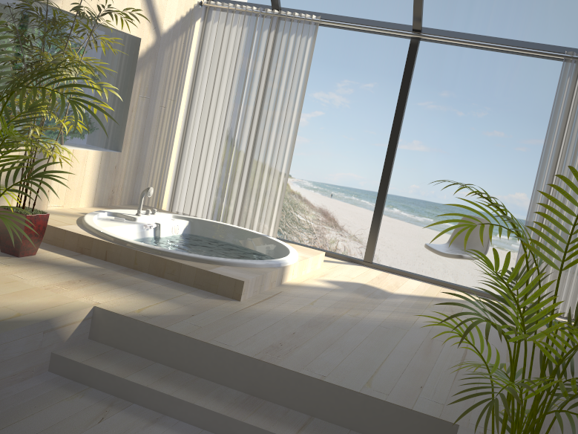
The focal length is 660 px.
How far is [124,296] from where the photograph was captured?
3.58m

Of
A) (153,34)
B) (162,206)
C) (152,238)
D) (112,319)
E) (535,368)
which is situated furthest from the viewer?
(162,206)

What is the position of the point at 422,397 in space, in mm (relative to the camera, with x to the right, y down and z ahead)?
(602, 809, 2973)

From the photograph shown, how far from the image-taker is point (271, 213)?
611 centimetres

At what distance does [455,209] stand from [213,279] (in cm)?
1246

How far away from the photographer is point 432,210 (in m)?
15.8

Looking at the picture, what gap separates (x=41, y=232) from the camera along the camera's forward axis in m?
4.03

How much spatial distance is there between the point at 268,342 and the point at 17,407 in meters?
1.17

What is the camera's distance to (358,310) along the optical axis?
4.29 meters

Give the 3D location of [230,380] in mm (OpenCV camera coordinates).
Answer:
(-272, 760, 3085)

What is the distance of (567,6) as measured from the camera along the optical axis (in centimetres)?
1451

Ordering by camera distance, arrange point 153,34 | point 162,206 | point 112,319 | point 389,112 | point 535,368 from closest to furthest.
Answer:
point 112,319 < point 535,368 < point 153,34 < point 162,206 < point 389,112

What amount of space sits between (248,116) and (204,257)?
225 cm

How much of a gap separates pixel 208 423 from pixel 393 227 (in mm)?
13485

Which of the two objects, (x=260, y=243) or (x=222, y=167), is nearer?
(x=260, y=243)

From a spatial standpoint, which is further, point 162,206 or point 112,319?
point 162,206

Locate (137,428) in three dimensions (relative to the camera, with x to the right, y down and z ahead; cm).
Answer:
(-62, 87, 274)

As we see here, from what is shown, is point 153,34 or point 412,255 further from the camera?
point 412,255

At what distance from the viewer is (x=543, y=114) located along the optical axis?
48.6ft

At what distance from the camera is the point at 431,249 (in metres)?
5.09

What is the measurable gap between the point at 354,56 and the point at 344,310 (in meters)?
12.2

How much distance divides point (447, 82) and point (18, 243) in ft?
43.1

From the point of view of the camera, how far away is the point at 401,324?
416 centimetres
